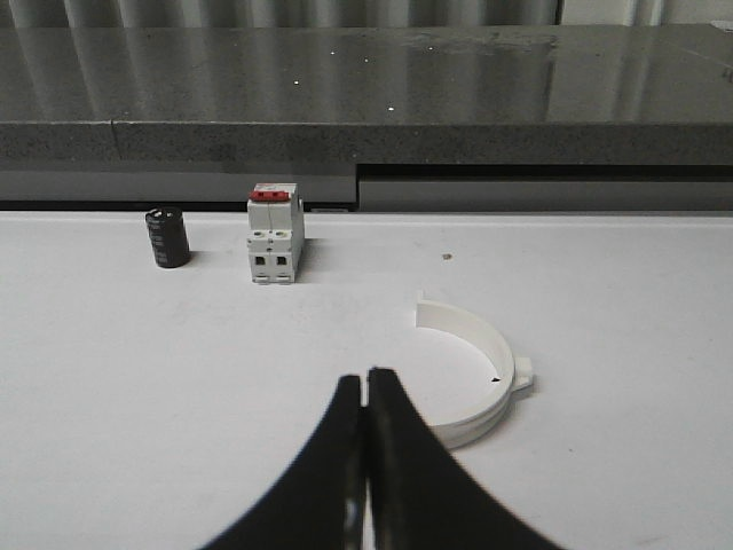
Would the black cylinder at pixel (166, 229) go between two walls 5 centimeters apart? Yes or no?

yes

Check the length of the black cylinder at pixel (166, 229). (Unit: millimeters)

52 millimeters

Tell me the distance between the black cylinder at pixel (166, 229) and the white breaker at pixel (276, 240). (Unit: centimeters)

10.0 centimeters

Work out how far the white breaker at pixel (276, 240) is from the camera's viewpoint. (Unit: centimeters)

44.9 centimeters

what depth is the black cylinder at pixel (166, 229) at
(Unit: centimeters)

47.5 centimeters

